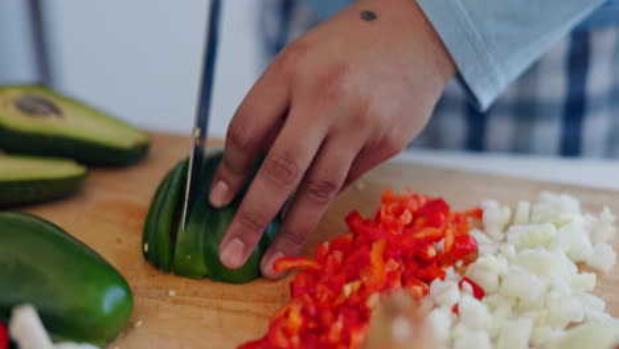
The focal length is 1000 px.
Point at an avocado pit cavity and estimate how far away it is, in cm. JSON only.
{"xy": [37, 106], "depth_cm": 68.9}
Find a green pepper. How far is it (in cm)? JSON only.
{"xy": [196, 230], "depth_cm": 55.6}
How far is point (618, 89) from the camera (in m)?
0.734
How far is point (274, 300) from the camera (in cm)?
54.7
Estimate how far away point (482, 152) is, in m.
0.764
